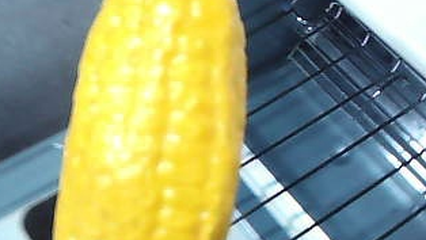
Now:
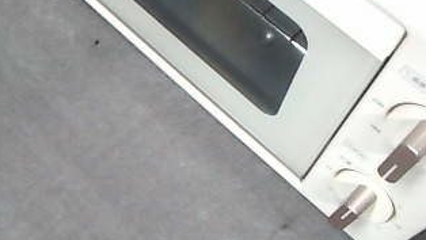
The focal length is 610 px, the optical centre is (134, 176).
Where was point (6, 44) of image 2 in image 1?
hidden
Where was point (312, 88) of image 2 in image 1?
out of view
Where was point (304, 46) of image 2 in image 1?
out of view
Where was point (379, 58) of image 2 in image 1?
out of view
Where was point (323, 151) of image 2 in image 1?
out of view
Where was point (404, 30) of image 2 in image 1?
out of view
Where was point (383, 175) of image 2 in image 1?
out of view
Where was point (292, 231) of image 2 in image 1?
out of view
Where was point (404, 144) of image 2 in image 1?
out of view
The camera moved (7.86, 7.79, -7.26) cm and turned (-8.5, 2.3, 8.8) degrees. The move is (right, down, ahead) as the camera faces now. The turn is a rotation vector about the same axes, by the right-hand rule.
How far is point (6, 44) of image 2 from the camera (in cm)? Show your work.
In image 1: hidden, so can't triangulate
Depth by eye ~ 45.5 cm
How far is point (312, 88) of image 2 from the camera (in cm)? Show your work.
In image 1: out of view, so can't triangulate
Depth by eye ~ 30.5 cm
